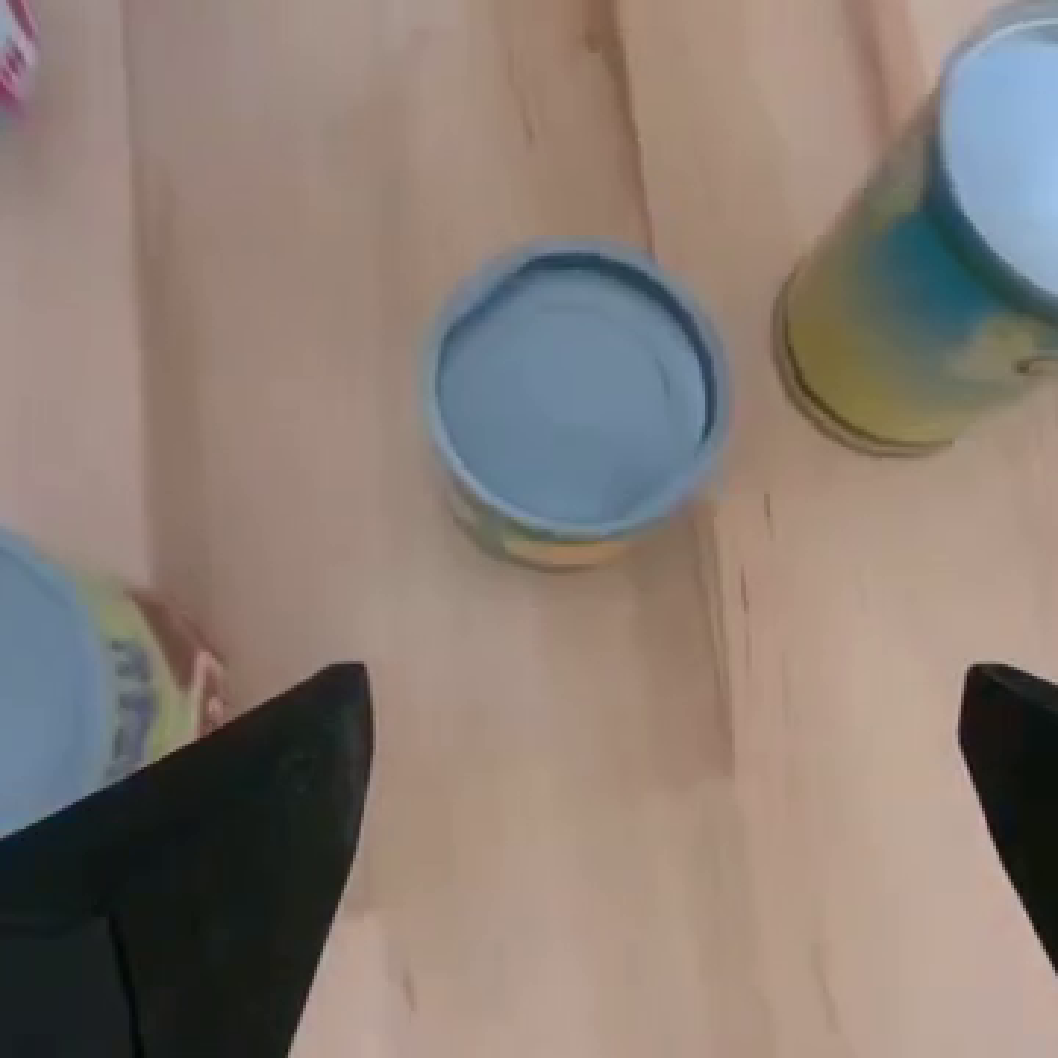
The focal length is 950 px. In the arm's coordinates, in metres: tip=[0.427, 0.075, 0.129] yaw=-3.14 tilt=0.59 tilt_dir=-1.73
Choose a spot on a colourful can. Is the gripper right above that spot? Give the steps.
Colourful can: pixel (577, 395)
Spot straight below the gripper: (579, 728)
Error right in the image ≈ -0.007 m
Error up in the image ≈ 0.066 m
Image right, in the arm's axes = (cos(yaw), sin(yaw)) = (cos(-3.14), sin(-3.14)) = (-1.000, -0.002)
Image up, in the arm's axes = (-sin(yaw), cos(yaw)) = (0.002, -1.000)
Move = error right × image right + error up × image up = -0.007 × (-1.000, -0.002) + 0.066 × (0.002, -1.000) = (0.007, -0.066) m
Goal = tip + move = (0.427, 0.075) + (0.007, -0.066) = (0.434, 0.009) m
Length of the move = √(0.007² + (-0.066)²) = 0.066 m
Lined up (within 0.02 m)? 0.066 ≥ 0.02, so no
